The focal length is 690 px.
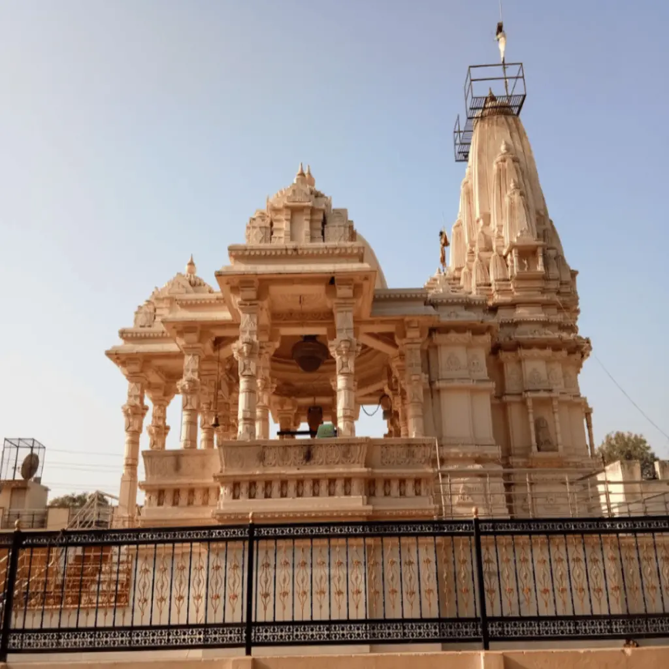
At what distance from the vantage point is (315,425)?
23.8m

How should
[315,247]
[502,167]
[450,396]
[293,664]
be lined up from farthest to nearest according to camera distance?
1. [502,167]
2. [450,396]
3. [315,247]
4. [293,664]

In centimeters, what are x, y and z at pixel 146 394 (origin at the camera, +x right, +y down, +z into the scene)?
(-581, 185, 2120)

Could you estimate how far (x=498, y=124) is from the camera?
28.9 m

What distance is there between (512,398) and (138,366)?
36.1 feet

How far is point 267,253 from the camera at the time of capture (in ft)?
46.0

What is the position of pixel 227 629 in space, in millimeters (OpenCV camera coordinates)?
(-1026, 2816, 6543)

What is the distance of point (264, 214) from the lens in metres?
15.3

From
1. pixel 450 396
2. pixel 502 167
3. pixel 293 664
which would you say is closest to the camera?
pixel 293 664

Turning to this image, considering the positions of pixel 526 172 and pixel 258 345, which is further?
pixel 526 172

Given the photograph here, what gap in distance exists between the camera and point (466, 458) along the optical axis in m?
17.6

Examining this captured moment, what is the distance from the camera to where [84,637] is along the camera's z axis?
6.51 meters

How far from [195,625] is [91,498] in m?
13.4

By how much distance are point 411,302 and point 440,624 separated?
10457 millimetres

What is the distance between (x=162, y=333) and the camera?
18891mm

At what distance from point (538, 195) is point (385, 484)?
18860 millimetres

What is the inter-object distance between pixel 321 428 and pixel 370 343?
477 centimetres

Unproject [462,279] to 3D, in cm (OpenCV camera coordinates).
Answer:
(486, -209, 2592)

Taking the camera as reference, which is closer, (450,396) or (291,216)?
(291,216)

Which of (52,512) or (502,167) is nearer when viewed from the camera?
(52,512)

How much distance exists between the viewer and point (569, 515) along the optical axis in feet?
56.4

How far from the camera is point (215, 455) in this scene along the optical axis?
12352mm

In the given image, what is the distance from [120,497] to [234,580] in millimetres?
11710
